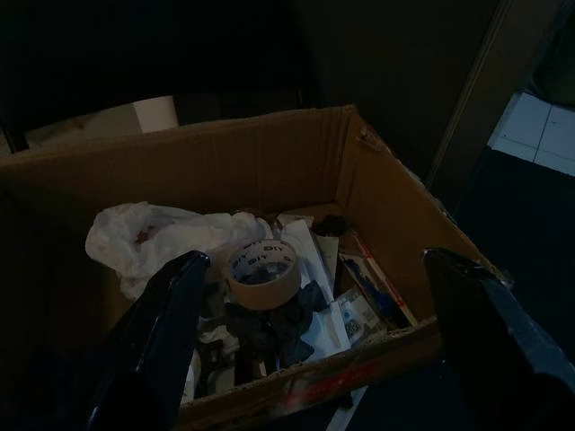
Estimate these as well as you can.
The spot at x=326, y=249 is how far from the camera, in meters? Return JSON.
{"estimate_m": 0.478}

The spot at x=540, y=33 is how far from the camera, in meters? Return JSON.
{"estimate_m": 0.409}

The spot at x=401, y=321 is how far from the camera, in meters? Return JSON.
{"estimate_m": 0.442}

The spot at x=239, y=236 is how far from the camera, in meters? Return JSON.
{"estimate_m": 0.389}

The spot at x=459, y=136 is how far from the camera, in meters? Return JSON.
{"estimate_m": 0.525}

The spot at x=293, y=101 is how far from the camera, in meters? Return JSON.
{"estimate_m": 0.570}

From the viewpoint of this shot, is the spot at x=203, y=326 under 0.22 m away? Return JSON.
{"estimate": false}

